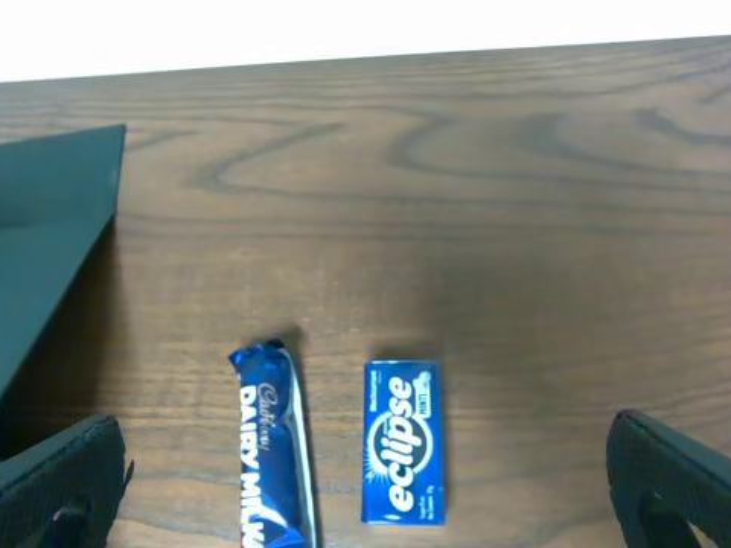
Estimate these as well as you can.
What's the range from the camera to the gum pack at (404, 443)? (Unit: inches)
9.5 inches.
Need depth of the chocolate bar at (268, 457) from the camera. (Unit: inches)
9.5 inches.
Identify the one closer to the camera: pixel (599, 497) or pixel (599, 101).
Pixel (599, 497).
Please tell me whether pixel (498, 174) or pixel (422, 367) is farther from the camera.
Pixel (498, 174).
